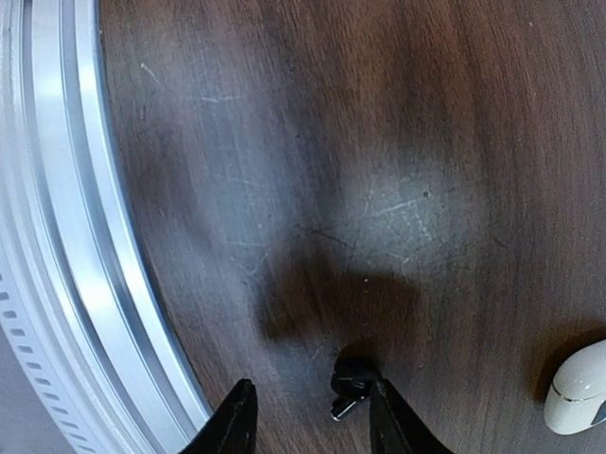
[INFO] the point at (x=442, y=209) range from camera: 94mm
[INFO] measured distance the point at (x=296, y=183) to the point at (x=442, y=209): 46mm
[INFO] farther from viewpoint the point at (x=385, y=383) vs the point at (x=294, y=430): the point at (x=294, y=430)
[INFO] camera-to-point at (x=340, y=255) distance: 99mm
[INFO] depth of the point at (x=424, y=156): 91mm
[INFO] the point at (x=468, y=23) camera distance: 80mm
